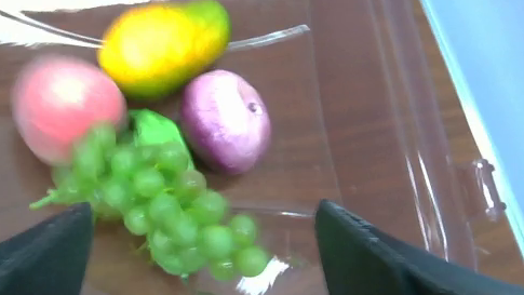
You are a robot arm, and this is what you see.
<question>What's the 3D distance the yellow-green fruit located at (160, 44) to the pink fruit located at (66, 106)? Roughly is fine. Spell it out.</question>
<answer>eight centimetres</answer>
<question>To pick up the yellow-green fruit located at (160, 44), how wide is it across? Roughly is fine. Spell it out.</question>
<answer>six centimetres</answer>
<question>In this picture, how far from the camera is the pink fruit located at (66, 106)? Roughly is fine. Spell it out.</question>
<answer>twenty-six centimetres</answer>
